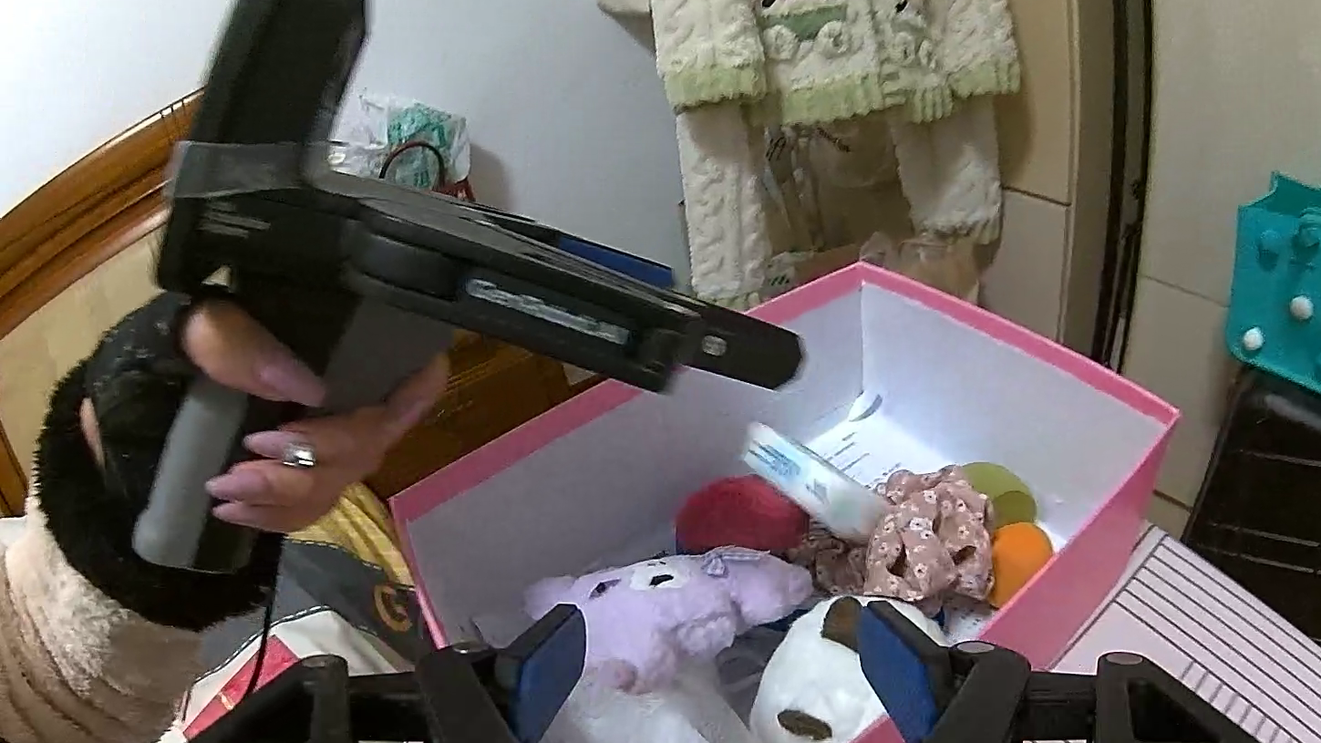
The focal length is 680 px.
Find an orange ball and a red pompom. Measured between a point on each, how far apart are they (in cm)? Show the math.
Orange ball: at (1020, 547), depth ~ 29.2 cm
Red pompom: at (741, 510), depth ~ 31.0 cm
Offset across the image ~ 13.1 cm
Depth offset = 31.0 - 29.2 = 1.8 cm
Total distance = sqrt(offset across the image**2 + depth offset**2) = sqrt(13.1**2 + 1.8**2) = 13.2 cm
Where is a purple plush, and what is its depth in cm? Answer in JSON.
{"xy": [661, 613], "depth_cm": 22.3}
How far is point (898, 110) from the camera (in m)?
0.845
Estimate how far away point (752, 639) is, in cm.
26.0
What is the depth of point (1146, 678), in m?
0.080
